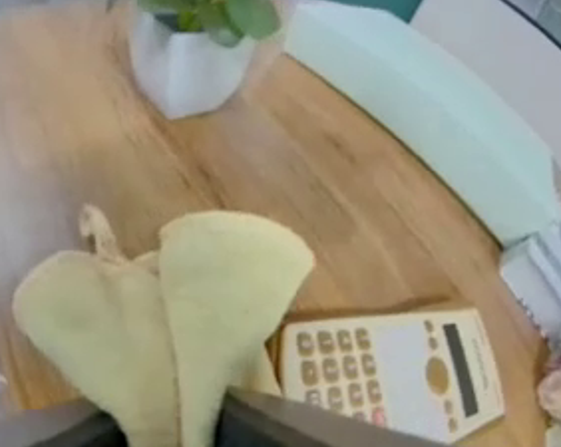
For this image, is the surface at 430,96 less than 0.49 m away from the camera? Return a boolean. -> true
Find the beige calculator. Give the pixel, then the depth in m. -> 394,368, 0.155 m
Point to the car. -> I can't spot any car.
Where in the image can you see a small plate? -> No small plate in view, so I can't say.
